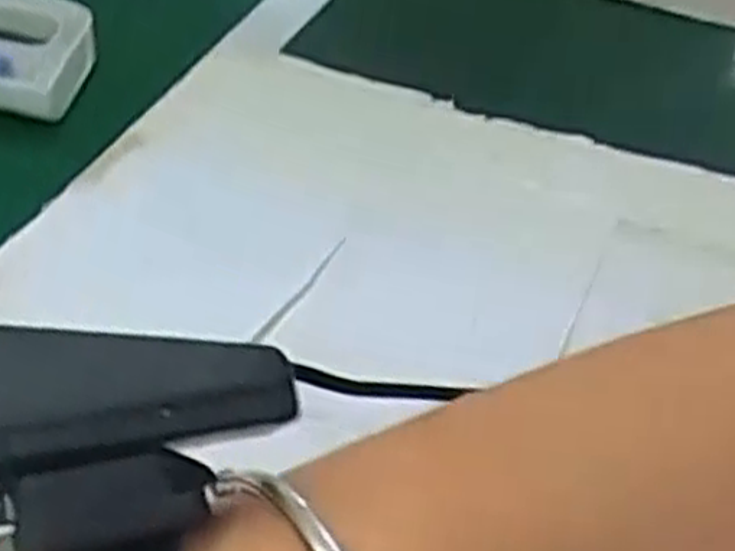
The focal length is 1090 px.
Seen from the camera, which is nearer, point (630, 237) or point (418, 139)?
point (630, 237)

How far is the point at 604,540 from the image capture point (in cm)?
23.8

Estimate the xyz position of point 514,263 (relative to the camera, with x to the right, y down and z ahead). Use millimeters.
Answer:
(65, -5, 491)

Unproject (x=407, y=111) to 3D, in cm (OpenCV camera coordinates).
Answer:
(2.0, -8.2, 54.7)

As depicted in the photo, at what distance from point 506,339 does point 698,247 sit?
9.2cm

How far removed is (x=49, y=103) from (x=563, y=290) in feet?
0.886

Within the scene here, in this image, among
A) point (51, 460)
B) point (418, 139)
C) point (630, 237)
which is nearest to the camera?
point (51, 460)

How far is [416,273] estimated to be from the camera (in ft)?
1.612

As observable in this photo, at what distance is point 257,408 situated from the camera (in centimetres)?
19.5

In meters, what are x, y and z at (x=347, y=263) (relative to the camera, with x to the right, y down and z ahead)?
(-0.009, -0.005, 0.487)

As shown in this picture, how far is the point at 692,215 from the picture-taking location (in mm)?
491

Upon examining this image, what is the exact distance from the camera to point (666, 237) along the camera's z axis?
485mm

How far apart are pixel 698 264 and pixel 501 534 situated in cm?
27.4

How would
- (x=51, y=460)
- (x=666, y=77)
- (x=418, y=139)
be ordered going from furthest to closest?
1. (x=666, y=77)
2. (x=418, y=139)
3. (x=51, y=460)

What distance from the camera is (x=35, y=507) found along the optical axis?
0.181 m

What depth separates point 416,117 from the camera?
0.544 meters

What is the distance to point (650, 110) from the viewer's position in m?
0.683

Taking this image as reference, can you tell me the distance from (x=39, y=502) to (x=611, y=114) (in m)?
0.583

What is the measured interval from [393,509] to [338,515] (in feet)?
0.040

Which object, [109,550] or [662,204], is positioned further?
[662,204]

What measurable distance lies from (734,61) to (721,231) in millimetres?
170

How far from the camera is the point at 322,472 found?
238 mm
